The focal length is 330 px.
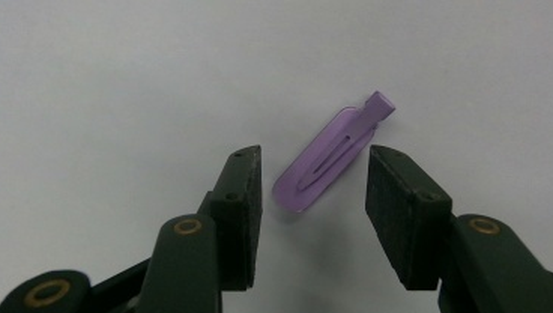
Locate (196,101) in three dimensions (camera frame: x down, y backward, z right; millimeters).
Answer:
(-21, -125, -30)

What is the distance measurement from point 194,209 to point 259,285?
3.9 centimetres

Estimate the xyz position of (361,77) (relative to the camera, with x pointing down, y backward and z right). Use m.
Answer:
(-0.029, -0.118, 0.031)

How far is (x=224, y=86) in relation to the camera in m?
0.123

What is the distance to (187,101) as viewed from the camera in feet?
0.411

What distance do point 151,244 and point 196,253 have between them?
3.15 inches

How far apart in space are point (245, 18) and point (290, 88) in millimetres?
30

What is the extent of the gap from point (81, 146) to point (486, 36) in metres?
0.157

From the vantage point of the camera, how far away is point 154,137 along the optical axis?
0.420 ft

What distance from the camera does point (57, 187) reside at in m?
0.134

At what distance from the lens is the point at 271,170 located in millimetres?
124

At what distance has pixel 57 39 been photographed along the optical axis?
0.422 ft

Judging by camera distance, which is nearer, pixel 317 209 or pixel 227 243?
pixel 227 243

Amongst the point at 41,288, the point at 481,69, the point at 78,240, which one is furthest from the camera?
the point at 78,240

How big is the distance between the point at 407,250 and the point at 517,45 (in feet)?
0.298

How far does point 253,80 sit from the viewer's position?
122 millimetres

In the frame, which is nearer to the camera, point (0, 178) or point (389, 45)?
point (389, 45)

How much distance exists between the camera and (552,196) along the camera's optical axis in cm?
11.4

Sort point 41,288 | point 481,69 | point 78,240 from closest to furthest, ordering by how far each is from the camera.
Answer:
point 41,288 → point 481,69 → point 78,240

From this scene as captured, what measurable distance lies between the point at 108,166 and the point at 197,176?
3.6 centimetres

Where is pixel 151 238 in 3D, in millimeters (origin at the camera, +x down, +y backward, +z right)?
(33, -132, -50)

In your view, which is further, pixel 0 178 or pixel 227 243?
pixel 0 178

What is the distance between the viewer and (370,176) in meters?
0.096
